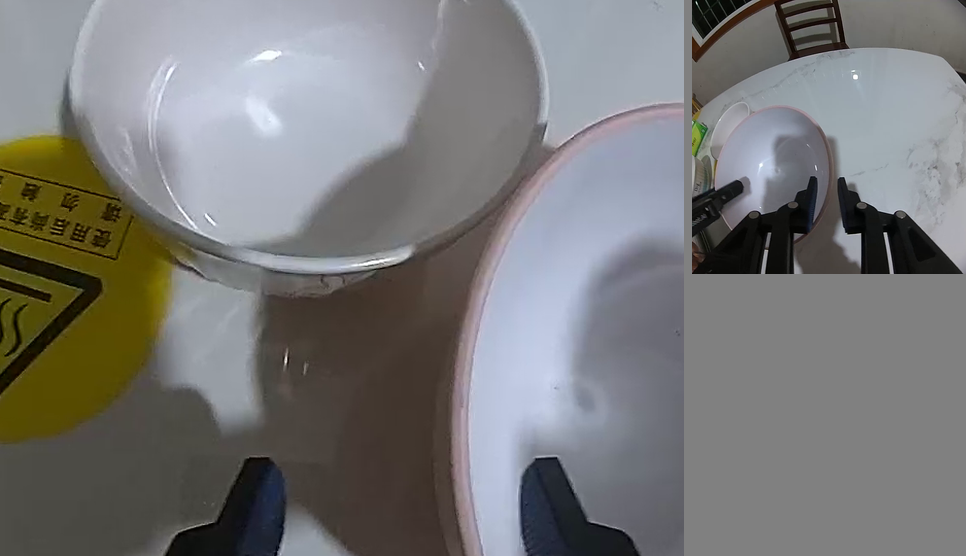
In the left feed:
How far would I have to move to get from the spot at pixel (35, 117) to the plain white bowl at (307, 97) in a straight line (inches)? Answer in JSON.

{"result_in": 3.7}

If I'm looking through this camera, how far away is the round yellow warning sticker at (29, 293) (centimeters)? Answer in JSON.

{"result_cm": 17.3}

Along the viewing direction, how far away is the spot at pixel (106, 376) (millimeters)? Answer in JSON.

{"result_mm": 168}

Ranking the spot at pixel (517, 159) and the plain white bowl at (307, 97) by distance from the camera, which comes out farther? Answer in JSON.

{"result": "plain white bowl at (307, 97)"}

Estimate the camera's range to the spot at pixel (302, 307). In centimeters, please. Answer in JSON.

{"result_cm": 18.2}

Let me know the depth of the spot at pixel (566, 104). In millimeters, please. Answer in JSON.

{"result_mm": 222}

